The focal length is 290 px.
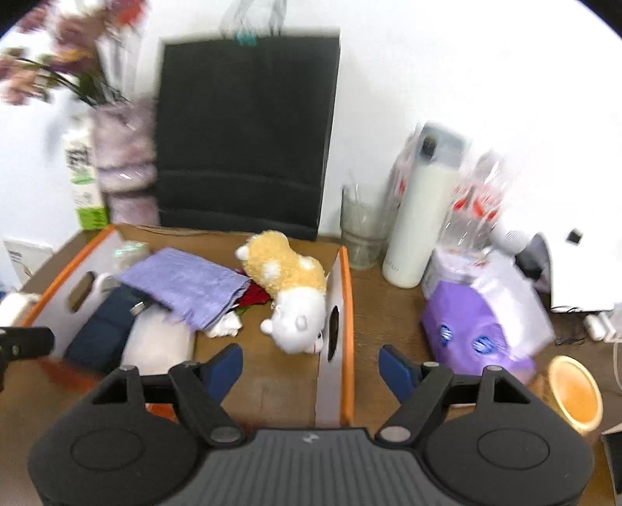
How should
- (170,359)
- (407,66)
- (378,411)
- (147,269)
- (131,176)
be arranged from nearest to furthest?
(170,359)
(378,411)
(147,269)
(407,66)
(131,176)

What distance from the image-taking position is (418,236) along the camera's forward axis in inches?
14.26

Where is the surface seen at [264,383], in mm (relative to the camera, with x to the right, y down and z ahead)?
(-47, 99, 263)

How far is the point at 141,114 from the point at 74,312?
290mm

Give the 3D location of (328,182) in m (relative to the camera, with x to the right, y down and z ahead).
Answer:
(0.024, -0.161, 0.459)

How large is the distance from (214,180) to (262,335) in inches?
8.67

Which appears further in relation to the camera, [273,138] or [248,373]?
[273,138]

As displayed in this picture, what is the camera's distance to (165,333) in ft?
0.802

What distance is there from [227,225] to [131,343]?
22.5cm

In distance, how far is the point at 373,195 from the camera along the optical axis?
16.96 inches

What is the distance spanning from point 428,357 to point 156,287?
312 millimetres

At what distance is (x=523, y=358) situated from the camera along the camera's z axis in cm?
22.2

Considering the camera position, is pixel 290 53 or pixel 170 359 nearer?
pixel 170 359

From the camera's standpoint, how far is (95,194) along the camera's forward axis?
399 millimetres

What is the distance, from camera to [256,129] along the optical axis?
1.045 ft

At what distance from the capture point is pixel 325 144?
318 mm

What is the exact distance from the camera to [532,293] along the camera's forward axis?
0.761 feet

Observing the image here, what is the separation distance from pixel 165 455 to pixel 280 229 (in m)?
0.367

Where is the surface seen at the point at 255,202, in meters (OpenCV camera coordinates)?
(-0.079, -0.106, 0.379)

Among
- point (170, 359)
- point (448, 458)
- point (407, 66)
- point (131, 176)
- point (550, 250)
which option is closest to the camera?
point (448, 458)

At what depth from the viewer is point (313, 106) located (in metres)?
0.291

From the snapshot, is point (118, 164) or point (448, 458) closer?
point (448, 458)

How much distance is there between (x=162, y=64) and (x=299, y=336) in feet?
1.278
